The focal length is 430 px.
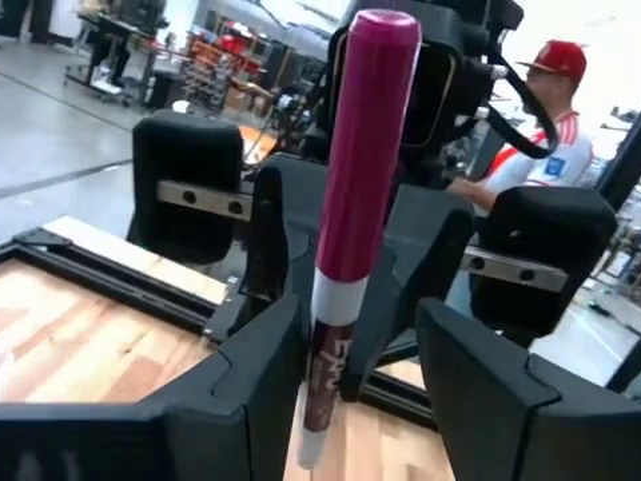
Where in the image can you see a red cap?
(564,59)

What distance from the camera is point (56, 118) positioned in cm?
428.7

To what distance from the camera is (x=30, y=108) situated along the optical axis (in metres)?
4.222

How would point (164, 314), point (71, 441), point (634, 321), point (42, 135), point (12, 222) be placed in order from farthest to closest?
point (634, 321) → point (42, 135) → point (12, 222) → point (164, 314) → point (71, 441)

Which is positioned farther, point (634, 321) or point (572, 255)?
point (634, 321)

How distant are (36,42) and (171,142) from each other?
23.748 ft

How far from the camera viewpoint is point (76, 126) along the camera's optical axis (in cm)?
435.0

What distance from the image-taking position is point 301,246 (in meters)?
0.141

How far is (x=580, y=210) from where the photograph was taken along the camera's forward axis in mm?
158

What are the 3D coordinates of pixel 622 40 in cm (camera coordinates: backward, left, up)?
(-400.7, -285.6, 188.4)

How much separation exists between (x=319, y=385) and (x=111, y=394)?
0.478 m

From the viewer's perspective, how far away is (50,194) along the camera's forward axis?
2969mm

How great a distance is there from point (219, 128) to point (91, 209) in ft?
10.656

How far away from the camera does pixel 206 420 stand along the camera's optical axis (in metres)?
0.042

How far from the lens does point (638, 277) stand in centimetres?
446.8

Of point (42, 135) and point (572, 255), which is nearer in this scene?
point (572, 255)

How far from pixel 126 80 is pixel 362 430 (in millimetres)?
5872

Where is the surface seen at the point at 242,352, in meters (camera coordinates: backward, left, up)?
(-0.073, 0.013, -0.019)
